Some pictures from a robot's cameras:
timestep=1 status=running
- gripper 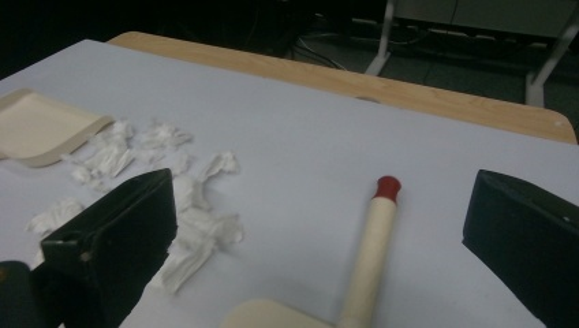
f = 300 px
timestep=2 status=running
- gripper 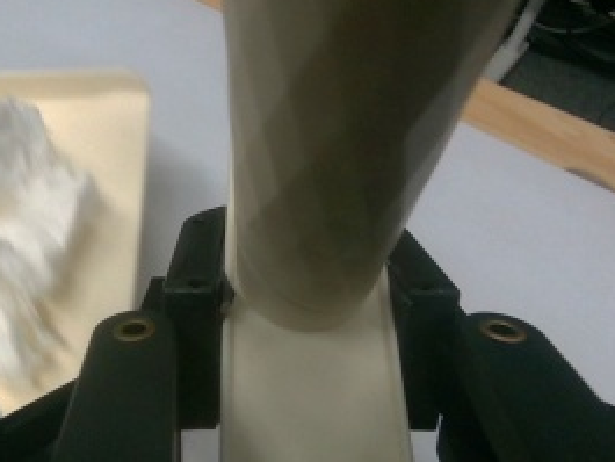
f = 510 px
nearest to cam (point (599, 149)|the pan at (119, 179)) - the pan at (119, 179)
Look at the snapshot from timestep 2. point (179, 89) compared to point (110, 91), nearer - point (110, 91)
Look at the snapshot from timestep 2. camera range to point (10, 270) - 163mm
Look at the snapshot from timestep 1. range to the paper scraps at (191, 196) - 256mm
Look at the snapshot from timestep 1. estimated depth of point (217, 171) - 312mm
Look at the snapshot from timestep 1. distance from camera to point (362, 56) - 1765mm
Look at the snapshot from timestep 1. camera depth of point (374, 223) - 246mm
